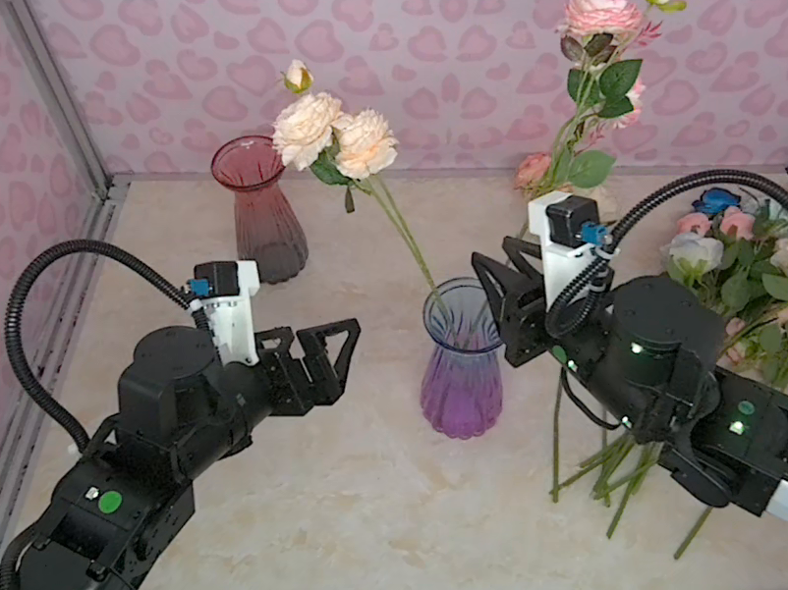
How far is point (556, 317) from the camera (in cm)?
54.2
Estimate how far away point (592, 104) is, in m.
0.716
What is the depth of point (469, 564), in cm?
83.8
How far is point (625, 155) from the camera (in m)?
1.259
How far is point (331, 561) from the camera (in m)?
0.841
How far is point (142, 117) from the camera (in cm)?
118.0
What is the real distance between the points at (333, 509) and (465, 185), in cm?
57.1
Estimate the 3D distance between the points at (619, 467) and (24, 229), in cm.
88.5
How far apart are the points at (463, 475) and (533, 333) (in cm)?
38.7
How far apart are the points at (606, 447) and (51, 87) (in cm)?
93.5
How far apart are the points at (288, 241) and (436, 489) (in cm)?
39.3
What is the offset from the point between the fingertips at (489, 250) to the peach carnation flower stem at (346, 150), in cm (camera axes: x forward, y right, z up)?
3.7, -13.4, 9.5
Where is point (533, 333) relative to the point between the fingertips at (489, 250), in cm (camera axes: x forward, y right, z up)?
-8.1, 2.6, -6.4
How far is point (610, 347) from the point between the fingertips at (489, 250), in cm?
18.3
